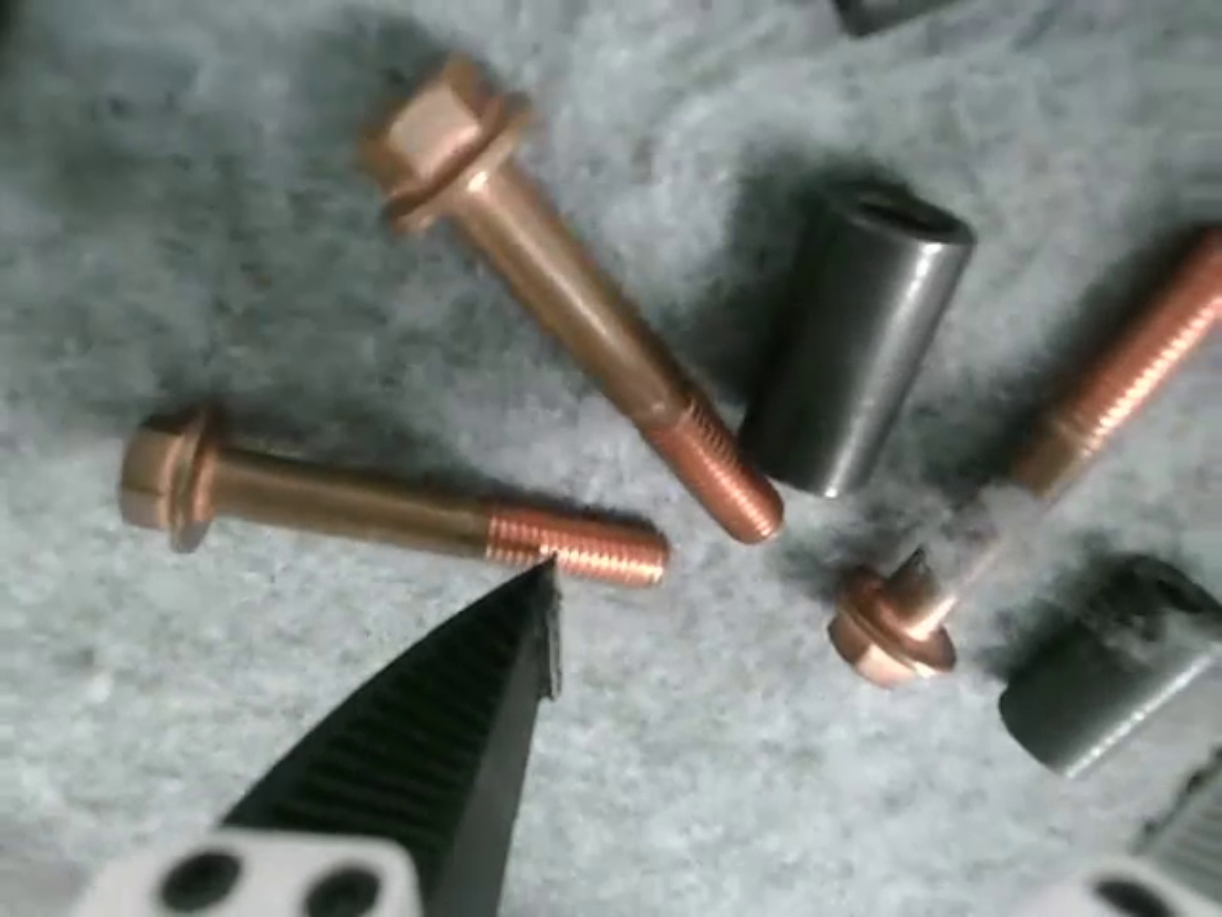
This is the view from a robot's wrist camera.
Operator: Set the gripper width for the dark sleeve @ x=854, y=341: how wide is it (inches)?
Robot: About 0.6 inches.
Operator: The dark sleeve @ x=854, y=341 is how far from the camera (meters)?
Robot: About 0.096 meters.
